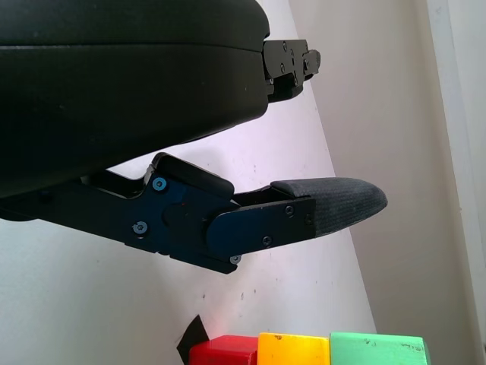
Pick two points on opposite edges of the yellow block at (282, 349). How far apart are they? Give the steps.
Actual size ~ 4.2 cm
Edges: (258, 349), (329, 349)
Size in the image = 329 - 258 = 71 px
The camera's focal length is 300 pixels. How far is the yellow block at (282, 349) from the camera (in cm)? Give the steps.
Depth = focal length * actual size / size in the image = 300 * 4.2 / 71 = 17.7 cm
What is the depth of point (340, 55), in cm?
47.8
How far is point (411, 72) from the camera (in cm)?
44.9
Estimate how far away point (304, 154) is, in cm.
43.6
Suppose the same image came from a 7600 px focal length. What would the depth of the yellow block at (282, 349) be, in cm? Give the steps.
Depth = focal length * actual size / size in the image = 7600 * 4.2 / 71 = 449.6 cm
